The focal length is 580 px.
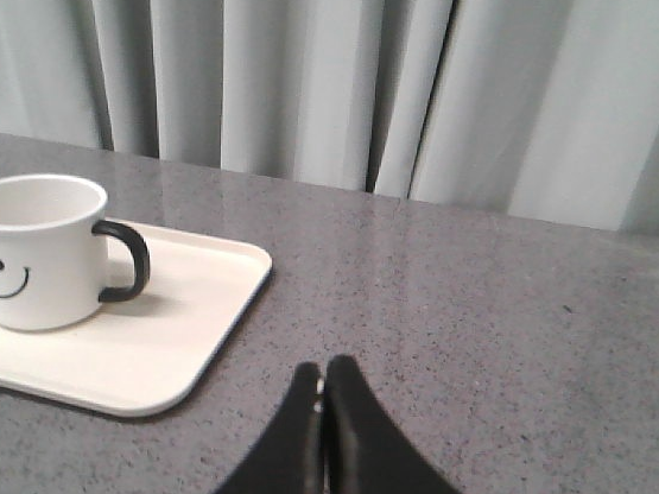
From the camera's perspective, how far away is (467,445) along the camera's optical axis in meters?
0.359

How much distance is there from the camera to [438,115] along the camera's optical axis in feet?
2.114

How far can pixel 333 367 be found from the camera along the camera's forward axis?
0.109 m

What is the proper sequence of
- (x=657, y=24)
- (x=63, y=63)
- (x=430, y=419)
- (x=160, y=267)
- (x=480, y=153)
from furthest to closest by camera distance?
(x=63, y=63) > (x=480, y=153) > (x=657, y=24) > (x=160, y=267) > (x=430, y=419)

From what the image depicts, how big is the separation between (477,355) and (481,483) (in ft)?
0.393

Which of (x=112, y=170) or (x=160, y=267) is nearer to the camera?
(x=160, y=267)

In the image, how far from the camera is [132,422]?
35.1 centimetres

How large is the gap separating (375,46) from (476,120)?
0.448 ft

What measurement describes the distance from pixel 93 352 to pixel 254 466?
14.07 inches

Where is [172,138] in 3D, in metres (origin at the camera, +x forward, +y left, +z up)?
(0.747, 0.201, 0.139)

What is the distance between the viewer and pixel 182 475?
1.052 feet

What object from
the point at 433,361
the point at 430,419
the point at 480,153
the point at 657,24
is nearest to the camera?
the point at 430,419

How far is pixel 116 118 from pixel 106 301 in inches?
15.39

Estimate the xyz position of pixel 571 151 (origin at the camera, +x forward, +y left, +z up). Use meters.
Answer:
(0.661, -0.270, 0.107)

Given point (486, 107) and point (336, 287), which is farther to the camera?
point (486, 107)

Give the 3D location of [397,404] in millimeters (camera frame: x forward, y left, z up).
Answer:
(385, -44, -103)

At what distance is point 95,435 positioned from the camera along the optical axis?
1.115 ft

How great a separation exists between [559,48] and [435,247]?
254 millimetres

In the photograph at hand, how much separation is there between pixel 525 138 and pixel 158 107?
1.449ft

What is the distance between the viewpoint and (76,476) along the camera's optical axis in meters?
0.314

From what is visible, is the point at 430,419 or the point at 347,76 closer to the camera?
the point at 430,419

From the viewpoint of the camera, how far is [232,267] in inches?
20.20

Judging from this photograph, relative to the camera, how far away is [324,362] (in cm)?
41.5
